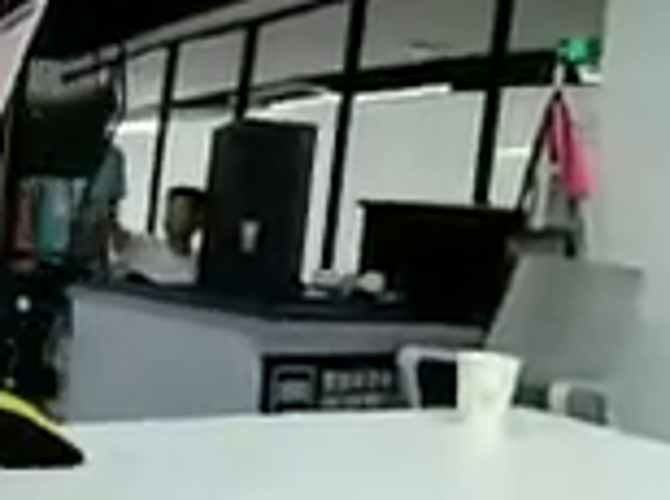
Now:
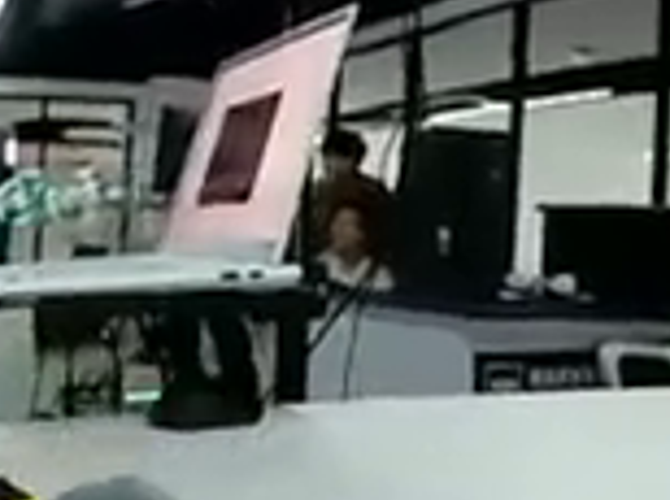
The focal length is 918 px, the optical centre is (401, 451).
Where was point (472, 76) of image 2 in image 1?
[305, 66]
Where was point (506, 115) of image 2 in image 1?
[336, 107]
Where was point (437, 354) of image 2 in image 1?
[216, 358]
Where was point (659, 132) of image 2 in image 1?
[485, 131]
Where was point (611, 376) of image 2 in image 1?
[408, 380]
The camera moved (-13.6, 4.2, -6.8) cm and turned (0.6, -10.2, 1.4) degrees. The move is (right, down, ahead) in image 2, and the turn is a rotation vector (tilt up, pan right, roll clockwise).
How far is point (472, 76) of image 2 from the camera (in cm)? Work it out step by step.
Match in image 1: (305, 66)
Lens distortion: too large to triangulate
Depth by eye ≈ 504.7 cm
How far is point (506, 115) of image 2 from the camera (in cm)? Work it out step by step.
Match in image 1: (336, 107)
Lens distortion: too large to triangulate
Depth by eye ≈ 487.0 cm
